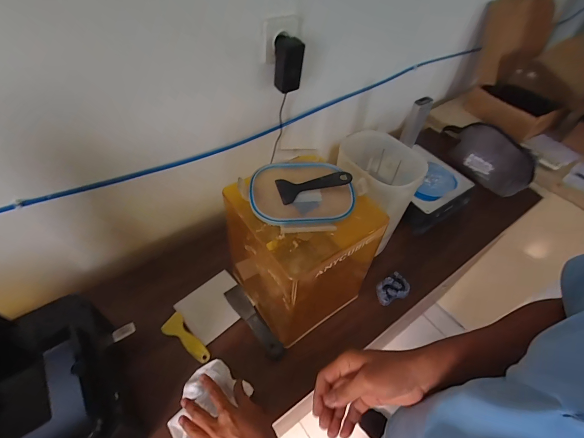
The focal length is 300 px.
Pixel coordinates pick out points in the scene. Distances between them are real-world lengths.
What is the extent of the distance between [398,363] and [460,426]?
0.106m

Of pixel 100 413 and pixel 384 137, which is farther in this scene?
pixel 384 137

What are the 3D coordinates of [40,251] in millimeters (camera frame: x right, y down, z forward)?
(-486, 63, 578)

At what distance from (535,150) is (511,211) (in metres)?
0.260

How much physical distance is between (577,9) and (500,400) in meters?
2.152

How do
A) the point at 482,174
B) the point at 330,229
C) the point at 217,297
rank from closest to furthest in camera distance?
the point at 330,229, the point at 217,297, the point at 482,174

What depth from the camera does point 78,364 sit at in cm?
43.0

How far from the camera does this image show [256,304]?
672 millimetres

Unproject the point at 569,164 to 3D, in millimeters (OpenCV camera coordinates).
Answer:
(902, -177, 971)

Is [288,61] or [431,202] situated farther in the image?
[431,202]

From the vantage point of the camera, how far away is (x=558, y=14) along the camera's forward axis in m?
1.405

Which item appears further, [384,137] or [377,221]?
[384,137]

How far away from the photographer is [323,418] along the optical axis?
16.14 inches

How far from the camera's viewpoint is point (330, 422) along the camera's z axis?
0.412 m

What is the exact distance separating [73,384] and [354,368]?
0.385 meters

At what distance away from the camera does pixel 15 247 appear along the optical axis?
1.797ft

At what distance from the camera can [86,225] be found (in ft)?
2.054

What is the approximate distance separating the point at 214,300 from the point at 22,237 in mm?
374

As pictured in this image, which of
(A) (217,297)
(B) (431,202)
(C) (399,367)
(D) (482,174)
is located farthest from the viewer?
(D) (482,174)

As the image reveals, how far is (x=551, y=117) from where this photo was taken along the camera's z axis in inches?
39.96

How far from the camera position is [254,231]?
0.465 m

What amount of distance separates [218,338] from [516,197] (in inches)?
37.50

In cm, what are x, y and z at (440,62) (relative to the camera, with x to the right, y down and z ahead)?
(53.4, -56.2, 107.2)
